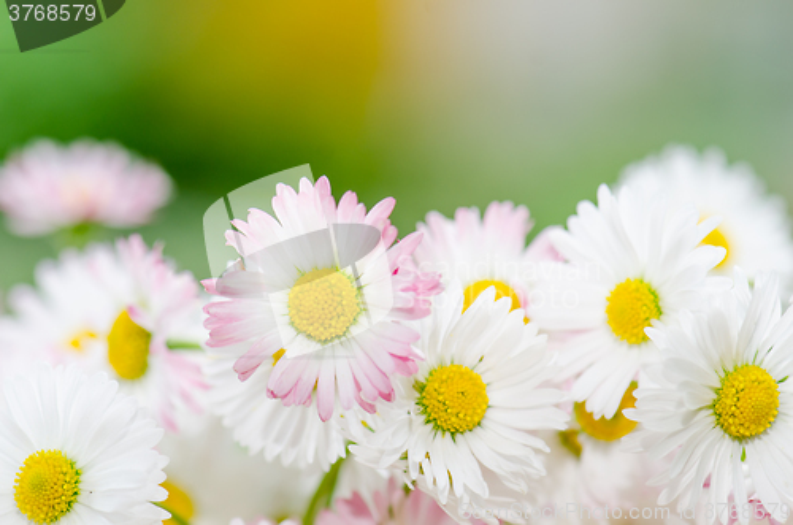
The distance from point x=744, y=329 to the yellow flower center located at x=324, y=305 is 4.7 cm.
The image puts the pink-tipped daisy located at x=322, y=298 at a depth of 9.7 cm.
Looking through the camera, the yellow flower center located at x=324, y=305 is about 9.7 cm away.
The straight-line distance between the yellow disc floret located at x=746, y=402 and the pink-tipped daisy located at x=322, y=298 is 4.9 cm.
